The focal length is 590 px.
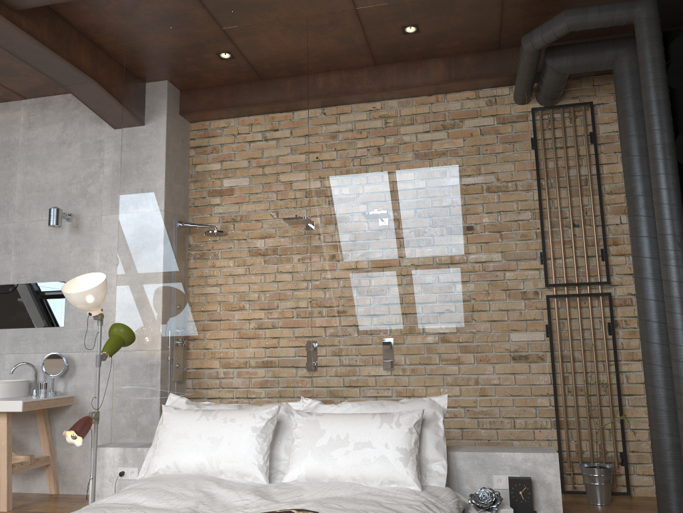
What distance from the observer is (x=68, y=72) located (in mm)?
4219

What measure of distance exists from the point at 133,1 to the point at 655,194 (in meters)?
3.46

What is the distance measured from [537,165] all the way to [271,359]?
8.24 ft

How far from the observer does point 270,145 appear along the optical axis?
4.03m

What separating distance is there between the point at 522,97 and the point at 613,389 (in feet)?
7.10

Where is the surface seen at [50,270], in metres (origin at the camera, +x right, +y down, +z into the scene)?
(-2.46, 0.12, 5.00)

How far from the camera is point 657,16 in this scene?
3475 millimetres

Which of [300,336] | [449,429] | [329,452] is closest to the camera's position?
[329,452]

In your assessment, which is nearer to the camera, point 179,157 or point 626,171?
point 626,171

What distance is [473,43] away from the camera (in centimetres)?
381

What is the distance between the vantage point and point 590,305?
4333mm

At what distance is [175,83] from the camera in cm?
427

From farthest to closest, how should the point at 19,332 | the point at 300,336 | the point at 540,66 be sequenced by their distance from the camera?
the point at 19,332, the point at 540,66, the point at 300,336

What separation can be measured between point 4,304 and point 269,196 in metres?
2.74

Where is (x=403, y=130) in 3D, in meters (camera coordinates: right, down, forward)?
(0.40, -0.81, 3.83)

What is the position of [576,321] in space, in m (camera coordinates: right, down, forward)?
(1.72, 0.48, 4.34)

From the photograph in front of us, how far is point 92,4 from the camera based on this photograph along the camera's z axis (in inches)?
154

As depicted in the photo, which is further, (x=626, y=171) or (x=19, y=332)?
(x=19, y=332)

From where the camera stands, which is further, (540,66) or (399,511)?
(540,66)

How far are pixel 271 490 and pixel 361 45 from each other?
2.83 meters

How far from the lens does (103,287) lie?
140 inches

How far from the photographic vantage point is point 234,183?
405 cm

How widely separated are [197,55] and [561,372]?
11.5 feet
